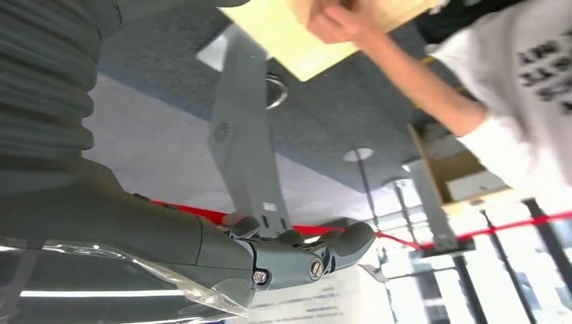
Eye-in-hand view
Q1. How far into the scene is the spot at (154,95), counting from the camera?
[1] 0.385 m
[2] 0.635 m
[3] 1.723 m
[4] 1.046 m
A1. 3

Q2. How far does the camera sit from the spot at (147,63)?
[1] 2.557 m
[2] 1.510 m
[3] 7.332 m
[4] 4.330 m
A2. 2

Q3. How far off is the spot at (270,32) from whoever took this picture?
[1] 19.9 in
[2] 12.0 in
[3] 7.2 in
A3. 1

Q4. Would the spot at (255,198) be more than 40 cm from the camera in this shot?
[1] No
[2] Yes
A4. 2

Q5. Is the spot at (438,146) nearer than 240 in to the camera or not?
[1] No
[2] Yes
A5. 2

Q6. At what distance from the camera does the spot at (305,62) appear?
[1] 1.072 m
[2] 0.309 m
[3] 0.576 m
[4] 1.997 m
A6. 3

